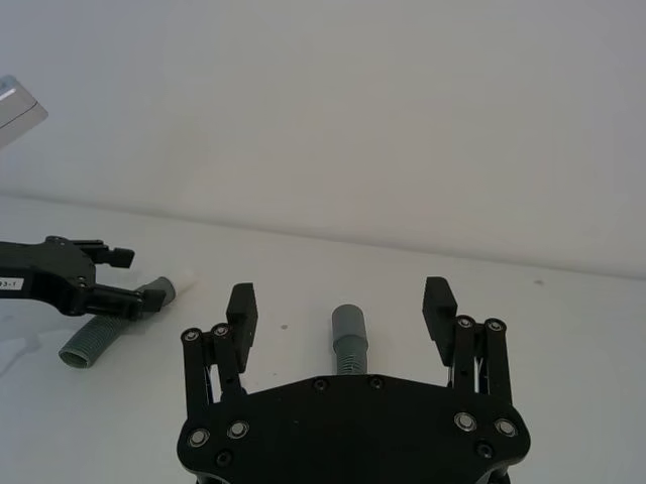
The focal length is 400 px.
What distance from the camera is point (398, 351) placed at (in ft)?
1.105

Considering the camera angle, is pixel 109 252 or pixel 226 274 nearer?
pixel 109 252

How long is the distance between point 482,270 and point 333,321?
0.200m

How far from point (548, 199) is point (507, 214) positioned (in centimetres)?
4.2

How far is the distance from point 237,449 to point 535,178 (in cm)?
39.5

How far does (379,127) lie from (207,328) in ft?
0.849

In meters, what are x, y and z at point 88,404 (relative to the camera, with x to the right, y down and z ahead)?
(-0.172, 0.119, 0.286)

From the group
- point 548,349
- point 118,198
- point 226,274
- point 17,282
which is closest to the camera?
point 17,282

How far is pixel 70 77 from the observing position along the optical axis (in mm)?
464

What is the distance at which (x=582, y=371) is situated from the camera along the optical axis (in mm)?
318

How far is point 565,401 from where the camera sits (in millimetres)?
295

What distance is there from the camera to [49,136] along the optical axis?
0.518m

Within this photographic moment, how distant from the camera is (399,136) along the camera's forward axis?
408 mm

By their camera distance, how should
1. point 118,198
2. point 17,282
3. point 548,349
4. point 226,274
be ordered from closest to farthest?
point 17,282, point 548,349, point 226,274, point 118,198

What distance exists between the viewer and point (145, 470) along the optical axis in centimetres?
24.8

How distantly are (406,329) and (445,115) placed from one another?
20.9 cm

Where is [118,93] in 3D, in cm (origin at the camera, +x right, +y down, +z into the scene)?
(-24.3, -17.5, 46.3)

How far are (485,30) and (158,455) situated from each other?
415 millimetres

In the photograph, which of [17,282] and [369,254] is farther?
[369,254]

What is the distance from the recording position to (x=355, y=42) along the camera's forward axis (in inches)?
14.58

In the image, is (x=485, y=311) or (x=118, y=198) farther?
(x=118, y=198)

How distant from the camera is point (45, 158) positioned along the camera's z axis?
54.0cm

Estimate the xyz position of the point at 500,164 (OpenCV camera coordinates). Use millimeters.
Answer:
(177, -77, 398)
